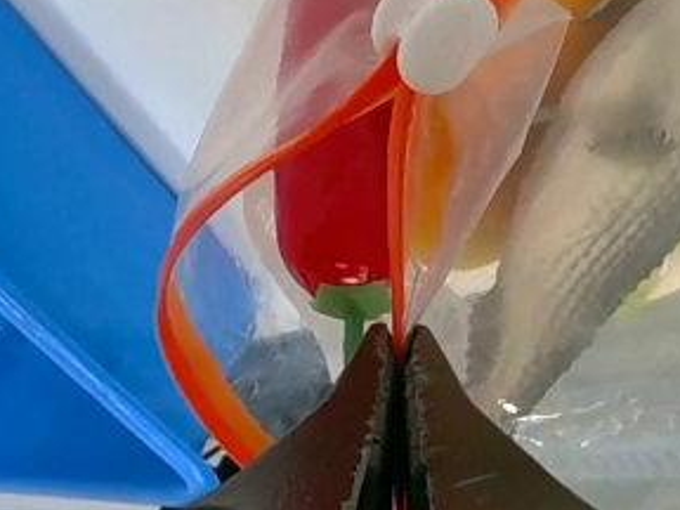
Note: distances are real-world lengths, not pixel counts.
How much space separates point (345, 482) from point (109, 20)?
0.373 metres

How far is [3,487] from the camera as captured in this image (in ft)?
2.161

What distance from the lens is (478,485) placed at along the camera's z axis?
0.095m

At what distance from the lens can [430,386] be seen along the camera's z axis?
13.2 cm

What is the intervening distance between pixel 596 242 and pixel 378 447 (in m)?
0.105

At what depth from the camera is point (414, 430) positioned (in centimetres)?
11.4

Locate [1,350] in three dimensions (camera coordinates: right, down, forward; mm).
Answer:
(-262, 75, 732)

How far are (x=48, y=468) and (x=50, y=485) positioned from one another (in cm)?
1.7

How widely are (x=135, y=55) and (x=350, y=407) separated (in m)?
0.346

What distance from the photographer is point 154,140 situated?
1.563 ft

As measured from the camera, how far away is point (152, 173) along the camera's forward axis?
0.487 m

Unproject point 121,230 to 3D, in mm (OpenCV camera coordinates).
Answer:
(-105, -12, 457)

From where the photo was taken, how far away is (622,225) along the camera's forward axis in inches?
7.88

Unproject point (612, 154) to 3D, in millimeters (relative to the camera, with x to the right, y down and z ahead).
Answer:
(61, -22, 202)

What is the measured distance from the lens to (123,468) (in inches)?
22.70

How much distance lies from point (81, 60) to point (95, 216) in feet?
0.253

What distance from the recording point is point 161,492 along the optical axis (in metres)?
0.537
